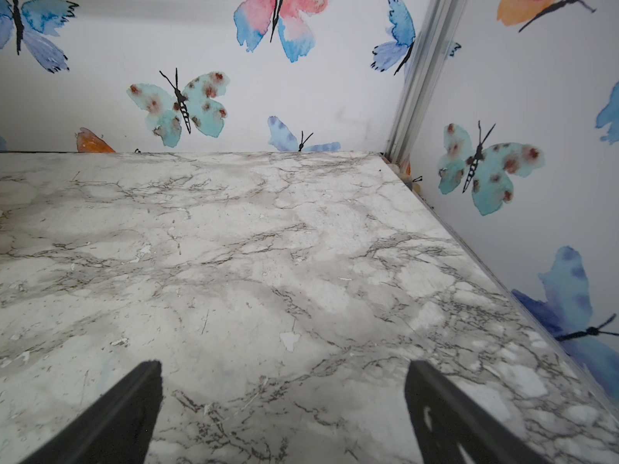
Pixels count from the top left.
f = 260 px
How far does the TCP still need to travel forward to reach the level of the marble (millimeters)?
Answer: roughly 144 mm
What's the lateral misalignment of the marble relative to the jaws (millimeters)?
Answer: left: 5 mm
